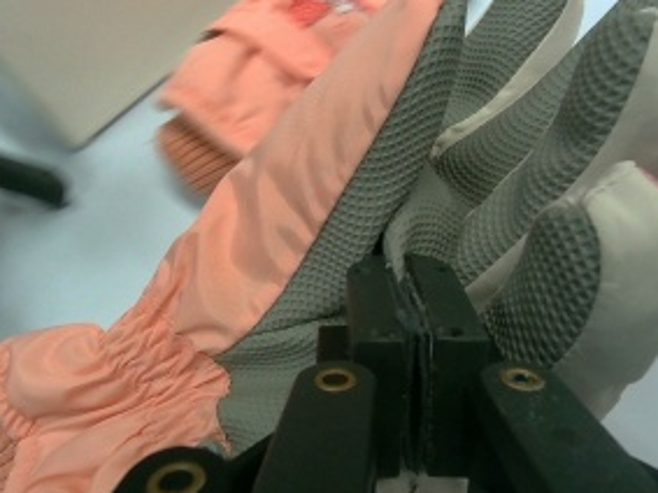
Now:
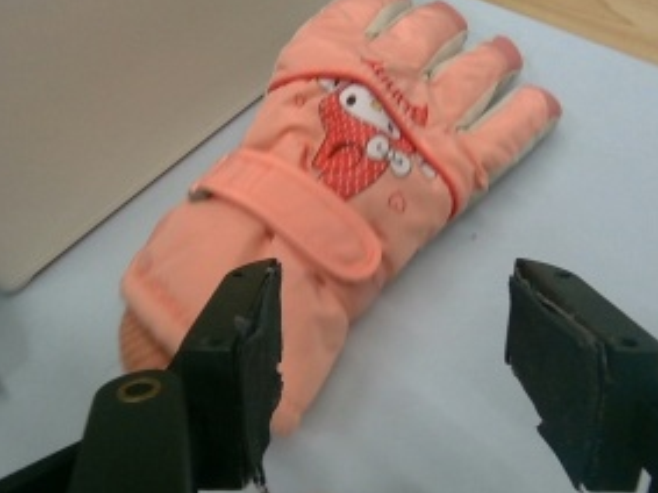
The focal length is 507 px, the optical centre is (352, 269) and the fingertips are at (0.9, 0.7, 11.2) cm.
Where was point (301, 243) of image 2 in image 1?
[277, 52]
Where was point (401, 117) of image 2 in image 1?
out of view
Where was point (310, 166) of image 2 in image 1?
[282, 9]
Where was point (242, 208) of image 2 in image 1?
[237, 36]
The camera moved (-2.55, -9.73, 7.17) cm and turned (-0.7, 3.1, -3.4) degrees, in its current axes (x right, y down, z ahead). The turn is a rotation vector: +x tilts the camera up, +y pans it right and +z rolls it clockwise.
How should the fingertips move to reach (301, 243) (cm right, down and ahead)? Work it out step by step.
Same point in image 1: (277, 52)
Lens distortion: small
Without the rotation = (277, 52) rotated by (0.7, -3.1, 3.4) degrees = (262, 38)
Disparity in y = 38 - 243 = -205 px
Pixels from centre = 38 - 269 = -231 px
Depth = (focal length · move down - pixels from centre · move ahead) / disparity = (507 · (-9.73) - (-231) · 7.17) / (-205) = (-4933.11 - (-1656.27)) / (-205) = -3276.84 / (-205) = 16.0 cm
Right of the camera = (x - centre x) · depth / focal length = (301 - 352) · 16.0 / 507 = -1.6 cm
Down from the camera = (y - centre y) · depth / focal length = (243 - 269) · 16.0 / 507 = -0.8 cm
From the fingertips = (right, down, depth) - fingertips = (-1.6, -0.8, 16.0) - (0.9, 0.7, 11.2) = (-2.5, -1.5, 4.8) cm
Between the fingers? no
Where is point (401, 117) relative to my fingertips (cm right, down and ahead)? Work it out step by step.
Same point in image 1: out of view, so can't triangulate
Estimated depth ≈ 17.8 cm
Right of the camera = (x - centre x) · depth / focal length = (401 - 352) · 17.8 / 507 = 1.7 cm
Down from the camera = (y - centre y) · depth / focal length = (117 - 269) · 17.8 / 507 = -5.3 cm
From the fingertips = (right, down, depth) - fingertips = (1.7, -5.3, 17.8) - (0.9, 0.7, 11.2) = (0.8, -6.0, 6.6) cm
Between the fingers? no
